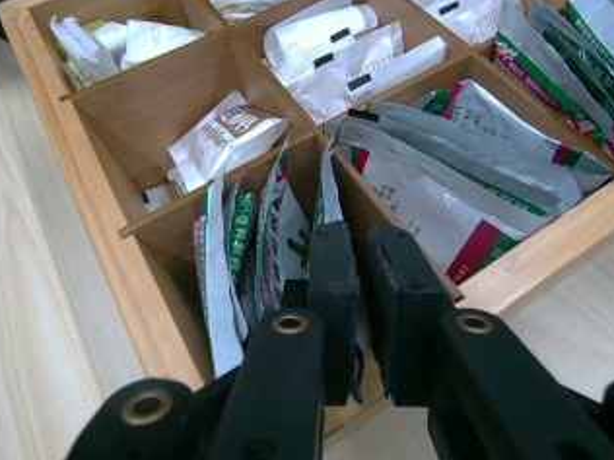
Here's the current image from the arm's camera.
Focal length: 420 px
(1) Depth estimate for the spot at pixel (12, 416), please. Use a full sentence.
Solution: Relative to the camera, the spot at pixel (12, 416) sits at a depth of 17.9 cm.
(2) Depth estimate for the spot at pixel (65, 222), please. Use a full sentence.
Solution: Relative to the camera, the spot at pixel (65, 222) sits at a depth of 22.5 cm.
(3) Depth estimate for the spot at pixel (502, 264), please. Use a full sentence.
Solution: Relative to the camera, the spot at pixel (502, 264) sits at a depth of 11.6 cm.
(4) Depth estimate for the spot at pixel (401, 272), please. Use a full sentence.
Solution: Relative to the camera, the spot at pixel (401, 272) sits at a depth of 7.8 cm.
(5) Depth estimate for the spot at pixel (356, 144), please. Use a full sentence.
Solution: Relative to the camera, the spot at pixel (356, 144) sits at a depth of 14.7 cm.
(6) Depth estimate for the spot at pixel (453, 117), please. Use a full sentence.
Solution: Relative to the camera, the spot at pixel (453, 117) sits at a depth of 16.0 cm.
